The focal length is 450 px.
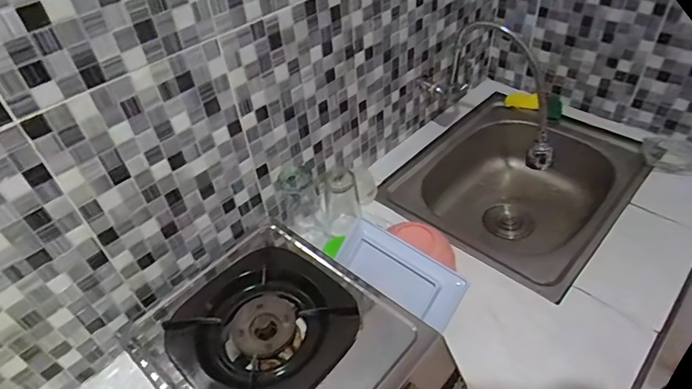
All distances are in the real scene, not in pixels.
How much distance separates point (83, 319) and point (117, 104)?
312 millimetres

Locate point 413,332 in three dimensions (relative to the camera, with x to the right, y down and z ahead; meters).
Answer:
(0.084, 0.172, 0.558)

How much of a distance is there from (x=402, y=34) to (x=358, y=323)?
0.56m

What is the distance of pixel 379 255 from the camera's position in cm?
70.5

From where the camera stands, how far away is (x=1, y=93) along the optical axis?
444 mm

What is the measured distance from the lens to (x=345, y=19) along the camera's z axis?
73.9 centimetres

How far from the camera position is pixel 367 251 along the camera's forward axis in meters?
0.72

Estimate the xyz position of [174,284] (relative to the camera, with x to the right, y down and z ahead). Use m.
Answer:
(-0.272, 0.142, 0.714)

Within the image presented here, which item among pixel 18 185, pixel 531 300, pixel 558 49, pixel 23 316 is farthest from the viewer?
pixel 558 49

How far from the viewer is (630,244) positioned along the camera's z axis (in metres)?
0.81

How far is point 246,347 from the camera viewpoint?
57.6 cm

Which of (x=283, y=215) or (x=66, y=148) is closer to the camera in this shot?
(x=66, y=148)

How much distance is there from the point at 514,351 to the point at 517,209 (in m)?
0.46

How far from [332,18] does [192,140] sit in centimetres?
29.3

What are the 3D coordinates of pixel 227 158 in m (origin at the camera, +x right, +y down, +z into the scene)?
(-0.181, -0.055, 0.687)

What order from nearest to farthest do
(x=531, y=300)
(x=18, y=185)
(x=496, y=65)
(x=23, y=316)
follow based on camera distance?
(x=18, y=185) → (x=23, y=316) → (x=531, y=300) → (x=496, y=65)

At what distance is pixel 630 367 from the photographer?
2.016 ft

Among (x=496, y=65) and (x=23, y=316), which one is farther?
(x=496, y=65)

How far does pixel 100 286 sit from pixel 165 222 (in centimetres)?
12.2

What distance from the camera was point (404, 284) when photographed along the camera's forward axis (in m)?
0.68

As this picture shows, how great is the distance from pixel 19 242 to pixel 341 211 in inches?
20.88

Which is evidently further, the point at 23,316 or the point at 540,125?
the point at 540,125

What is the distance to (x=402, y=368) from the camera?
0.55m
